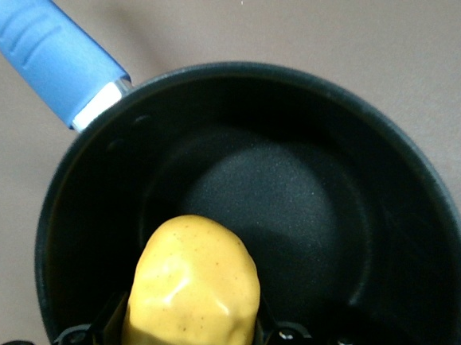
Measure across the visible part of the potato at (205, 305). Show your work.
True size ≈ 5.5 cm
Opposite edges: (131, 292), (256, 314)
Size in the image = √((256 − 131)² + (314 − 292)²) = 127 px
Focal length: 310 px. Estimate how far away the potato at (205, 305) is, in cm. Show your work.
Depth = focal length × true size / size in the image = 310 × 5.5 / 127 = 13.4 cm
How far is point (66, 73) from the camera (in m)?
0.127
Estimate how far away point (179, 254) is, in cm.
13.1
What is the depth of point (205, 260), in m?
0.130
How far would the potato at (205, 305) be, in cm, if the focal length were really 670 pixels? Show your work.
Depth = focal length × true size / size in the image = 670 × 5.5 / 127 = 29.0 cm
